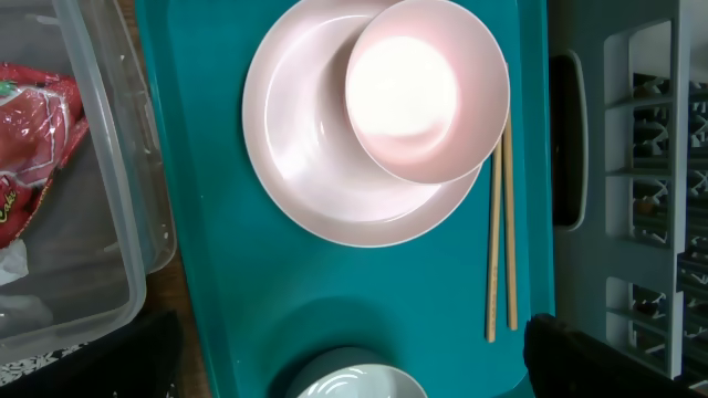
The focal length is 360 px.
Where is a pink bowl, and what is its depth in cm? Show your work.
Pixel: (426, 70)
Endpoints: (345, 91), (509, 91)
Span in pixels = 509 − 345 = 164 px
Physical span ≈ 11.4 cm
Distance = focal length × physical span ÷ span in pixels = 360 × 11.4 ÷ 164 = 25.0 cm
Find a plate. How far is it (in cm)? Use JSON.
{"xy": [365, 209], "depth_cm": 27.8}
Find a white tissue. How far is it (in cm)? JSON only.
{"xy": [18, 250], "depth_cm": 21.7}
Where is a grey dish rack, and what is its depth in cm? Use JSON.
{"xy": [627, 115], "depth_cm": 26.3}
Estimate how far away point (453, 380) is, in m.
0.329
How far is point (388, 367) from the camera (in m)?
0.265
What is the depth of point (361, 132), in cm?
26.6
